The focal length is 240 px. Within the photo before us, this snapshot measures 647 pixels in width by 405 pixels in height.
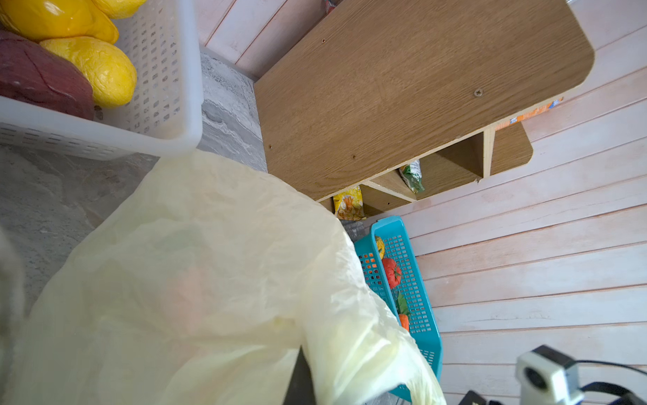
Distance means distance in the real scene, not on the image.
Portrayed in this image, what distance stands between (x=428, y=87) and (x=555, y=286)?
1.888 ft

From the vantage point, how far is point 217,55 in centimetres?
43.7

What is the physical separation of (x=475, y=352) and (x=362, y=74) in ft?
2.295

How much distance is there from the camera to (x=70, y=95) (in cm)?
17.4

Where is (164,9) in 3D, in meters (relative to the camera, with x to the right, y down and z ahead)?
(-0.168, -0.190, 0.247)

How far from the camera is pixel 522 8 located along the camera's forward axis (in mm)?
245

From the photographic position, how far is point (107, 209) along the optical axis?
0.222 metres

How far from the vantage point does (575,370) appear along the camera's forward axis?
0.793 ft

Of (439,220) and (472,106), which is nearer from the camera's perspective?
(472,106)

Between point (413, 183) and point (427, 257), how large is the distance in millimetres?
301

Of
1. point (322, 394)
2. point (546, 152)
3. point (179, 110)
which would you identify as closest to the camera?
point (322, 394)

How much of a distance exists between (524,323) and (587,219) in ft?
0.854

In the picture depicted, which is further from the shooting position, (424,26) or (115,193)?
(424,26)

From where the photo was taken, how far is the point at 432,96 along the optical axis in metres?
0.285

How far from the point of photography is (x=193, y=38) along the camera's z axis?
23.7 cm

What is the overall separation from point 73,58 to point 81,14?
4.4 cm

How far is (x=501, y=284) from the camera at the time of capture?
60.6cm

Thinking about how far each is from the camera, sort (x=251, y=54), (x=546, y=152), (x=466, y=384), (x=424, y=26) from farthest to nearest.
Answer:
(x=466, y=384) → (x=546, y=152) → (x=251, y=54) → (x=424, y=26)

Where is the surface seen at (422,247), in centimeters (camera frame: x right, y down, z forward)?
(29.2, 12.5, 70.5)

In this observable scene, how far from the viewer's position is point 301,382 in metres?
0.066

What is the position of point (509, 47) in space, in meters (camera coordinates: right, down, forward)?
(0.189, -0.147, 0.248)

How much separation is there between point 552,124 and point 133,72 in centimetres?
79.8

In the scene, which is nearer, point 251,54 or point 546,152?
point 251,54
